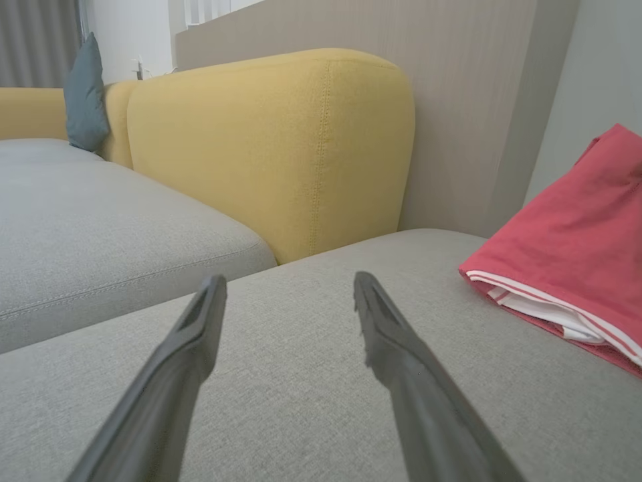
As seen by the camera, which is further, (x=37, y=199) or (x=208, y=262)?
(x=37, y=199)

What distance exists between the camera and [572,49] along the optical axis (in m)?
0.748

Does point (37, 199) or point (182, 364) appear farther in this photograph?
point (37, 199)

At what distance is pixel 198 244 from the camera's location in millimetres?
544

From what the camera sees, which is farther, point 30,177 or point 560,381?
point 30,177

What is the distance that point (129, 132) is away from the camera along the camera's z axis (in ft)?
4.252

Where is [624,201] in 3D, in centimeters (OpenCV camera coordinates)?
(28.2, -3.6, 32.3)

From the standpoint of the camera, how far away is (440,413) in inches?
2.44

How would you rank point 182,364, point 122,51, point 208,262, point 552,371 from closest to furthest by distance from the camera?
1. point 182,364
2. point 552,371
3. point 208,262
4. point 122,51

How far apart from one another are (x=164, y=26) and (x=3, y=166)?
1.003 meters

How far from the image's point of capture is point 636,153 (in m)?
0.321

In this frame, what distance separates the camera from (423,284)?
391 mm

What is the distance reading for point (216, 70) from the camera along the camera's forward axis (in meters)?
0.815

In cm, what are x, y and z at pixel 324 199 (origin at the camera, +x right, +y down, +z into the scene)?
(0.4, -7.7, 61.4)

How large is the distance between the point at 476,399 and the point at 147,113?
1.251 metres

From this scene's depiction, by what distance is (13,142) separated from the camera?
160.7 cm

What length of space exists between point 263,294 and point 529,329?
0.863 feet

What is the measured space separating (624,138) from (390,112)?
1.275 ft

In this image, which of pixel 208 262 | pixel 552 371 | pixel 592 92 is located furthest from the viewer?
pixel 592 92

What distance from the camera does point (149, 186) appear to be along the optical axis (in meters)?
0.869

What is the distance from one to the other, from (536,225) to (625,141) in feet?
0.354

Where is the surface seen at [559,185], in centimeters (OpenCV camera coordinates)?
(23.9, -5.6, 34.8)

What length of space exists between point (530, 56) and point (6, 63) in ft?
11.948
